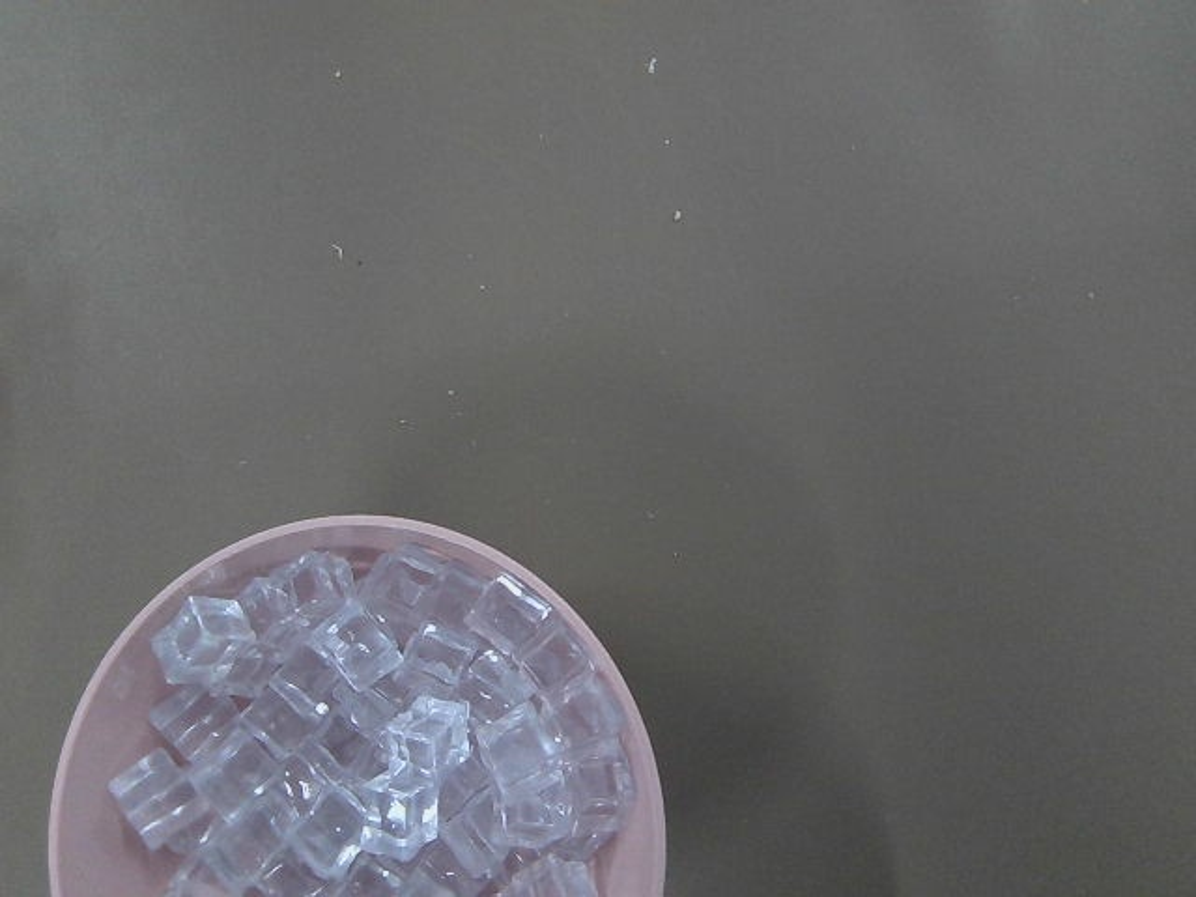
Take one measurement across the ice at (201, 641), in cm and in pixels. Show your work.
True span: about 2.6 cm
Edges: (173, 616), (229, 666)
Span in the image = sqrt((229 - 173)^2 + (666 - 616)^2) = 75 px
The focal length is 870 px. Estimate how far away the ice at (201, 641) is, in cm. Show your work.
Distance from the camera = focal length * true span / span in the image = 870 * 2.6 / 75 = 30.2 cm
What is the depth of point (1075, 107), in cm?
37.3
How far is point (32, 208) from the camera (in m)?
0.413
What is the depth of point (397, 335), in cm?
39.0
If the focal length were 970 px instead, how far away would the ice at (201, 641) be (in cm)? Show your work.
Distance from the camera = focal length * true span / span in the image = 970 * 2.6 / 75 = 33.6 cm
